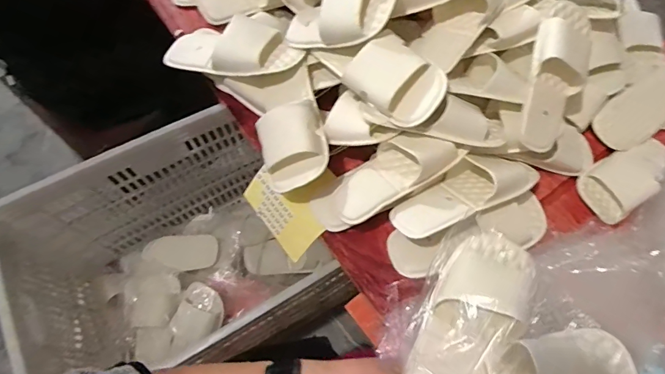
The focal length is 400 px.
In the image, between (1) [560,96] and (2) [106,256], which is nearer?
(1) [560,96]

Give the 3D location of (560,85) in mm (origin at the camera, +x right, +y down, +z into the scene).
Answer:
(382, -170, 636)

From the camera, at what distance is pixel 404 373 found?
41.6cm

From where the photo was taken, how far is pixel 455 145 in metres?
0.620

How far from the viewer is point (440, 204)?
625 millimetres

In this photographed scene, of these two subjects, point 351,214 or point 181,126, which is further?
point 181,126

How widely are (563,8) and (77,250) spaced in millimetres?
1195

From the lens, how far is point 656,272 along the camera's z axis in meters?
0.552

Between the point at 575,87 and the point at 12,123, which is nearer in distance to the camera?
the point at 575,87

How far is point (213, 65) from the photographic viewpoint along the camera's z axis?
74.5cm

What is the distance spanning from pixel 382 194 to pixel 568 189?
36.1 centimetres

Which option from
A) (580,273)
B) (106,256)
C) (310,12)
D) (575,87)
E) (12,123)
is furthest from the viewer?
(12,123)

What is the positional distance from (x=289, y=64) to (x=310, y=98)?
86 millimetres

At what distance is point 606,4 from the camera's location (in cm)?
70.2

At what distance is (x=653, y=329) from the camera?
563 millimetres

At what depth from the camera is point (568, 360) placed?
37.0 cm

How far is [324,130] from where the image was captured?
67.6cm

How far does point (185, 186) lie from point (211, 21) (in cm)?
45.9

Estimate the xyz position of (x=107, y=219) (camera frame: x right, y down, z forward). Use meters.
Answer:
(-0.563, 0.081, 1.090)

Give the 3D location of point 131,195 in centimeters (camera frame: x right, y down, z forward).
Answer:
(-49.3, 2.1, 105.9)

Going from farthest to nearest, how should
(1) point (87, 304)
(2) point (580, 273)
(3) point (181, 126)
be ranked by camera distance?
(1) point (87, 304) → (3) point (181, 126) → (2) point (580, 273)

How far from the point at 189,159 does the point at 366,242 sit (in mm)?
591

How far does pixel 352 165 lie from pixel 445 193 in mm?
183
